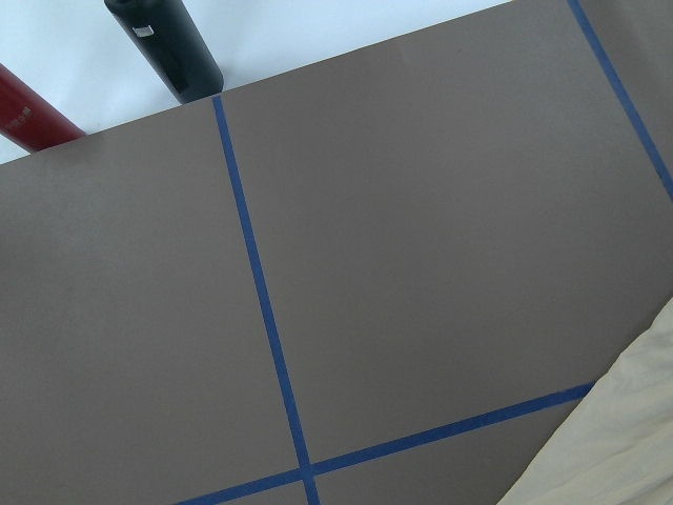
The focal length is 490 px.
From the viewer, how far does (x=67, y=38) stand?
66.1 centimetres

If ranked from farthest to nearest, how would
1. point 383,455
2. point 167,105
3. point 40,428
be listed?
point 167,105, point 40,428, point 383,455

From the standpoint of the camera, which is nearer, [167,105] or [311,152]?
[311,152]

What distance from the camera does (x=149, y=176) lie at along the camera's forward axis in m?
0.527

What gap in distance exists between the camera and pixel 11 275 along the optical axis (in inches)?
20.29

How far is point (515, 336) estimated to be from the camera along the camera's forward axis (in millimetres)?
445

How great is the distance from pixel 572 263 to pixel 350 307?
21.1 cm

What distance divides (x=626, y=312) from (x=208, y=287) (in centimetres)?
39.2

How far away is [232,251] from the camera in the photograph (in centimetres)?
49.5

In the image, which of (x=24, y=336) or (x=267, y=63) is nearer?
(x=24, y=336)

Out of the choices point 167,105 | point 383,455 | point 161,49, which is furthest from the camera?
point 167,105

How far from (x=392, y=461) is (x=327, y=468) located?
0.190ft

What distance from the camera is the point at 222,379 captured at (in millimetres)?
463

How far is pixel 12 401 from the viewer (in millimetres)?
480

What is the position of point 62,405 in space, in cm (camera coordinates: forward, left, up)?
(47.4, 26.6, -14.6)

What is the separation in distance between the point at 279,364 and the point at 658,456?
333 millimetres

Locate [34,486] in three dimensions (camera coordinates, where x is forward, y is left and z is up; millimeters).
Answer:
(457, 285, -217)

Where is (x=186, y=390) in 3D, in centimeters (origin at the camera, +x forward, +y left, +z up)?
(46.4, 14.3, -12.9)

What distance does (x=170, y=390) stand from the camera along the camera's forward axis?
46.6 cm

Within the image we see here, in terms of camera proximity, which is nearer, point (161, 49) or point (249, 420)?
point (249, 420)

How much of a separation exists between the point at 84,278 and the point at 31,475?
0.192 meters

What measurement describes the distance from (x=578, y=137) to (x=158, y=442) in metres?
0.501

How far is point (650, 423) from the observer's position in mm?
413
